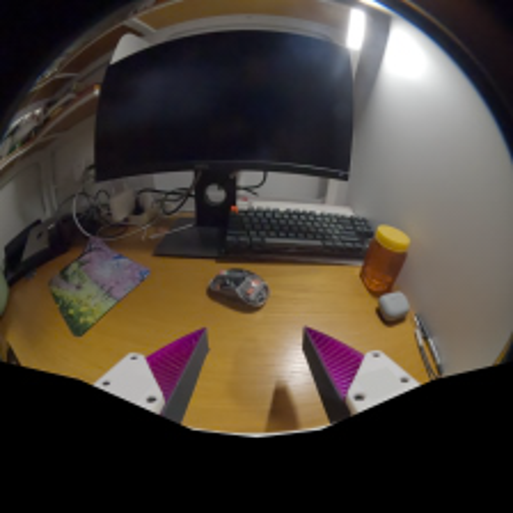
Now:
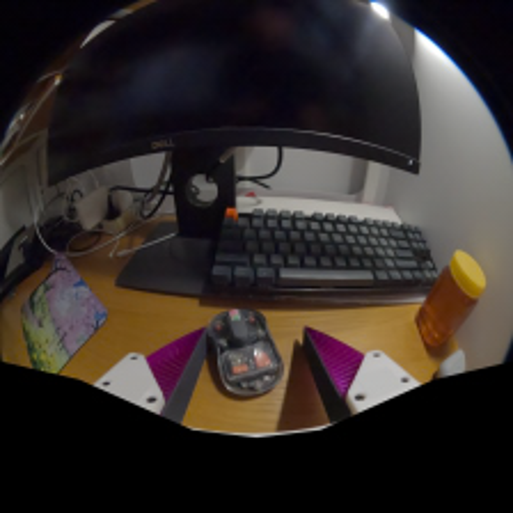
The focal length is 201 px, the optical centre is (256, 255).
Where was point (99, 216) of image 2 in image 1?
[127, 212]
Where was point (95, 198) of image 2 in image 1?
[125, 196]
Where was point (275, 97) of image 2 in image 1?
[262, 144]
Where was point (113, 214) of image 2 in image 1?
[138, 211]
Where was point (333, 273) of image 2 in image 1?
[295, 240]
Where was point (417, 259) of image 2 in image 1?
[360, 237]
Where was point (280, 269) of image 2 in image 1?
[265, 238]
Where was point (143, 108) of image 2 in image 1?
[188, 142]
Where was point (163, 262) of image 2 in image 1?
[188, 240]
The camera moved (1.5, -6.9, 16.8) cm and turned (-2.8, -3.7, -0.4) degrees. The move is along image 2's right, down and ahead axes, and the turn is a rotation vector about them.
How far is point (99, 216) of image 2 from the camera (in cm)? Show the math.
Same point in image 1: (127, 212)
Lens distortion: too large to triangulate
Estimated depth: about 36.3 cm
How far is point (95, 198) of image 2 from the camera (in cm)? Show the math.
Same point in image 1: (125, 196)
Lens distortion: too large to triangulate
Estimated depth: about 33.7 cm
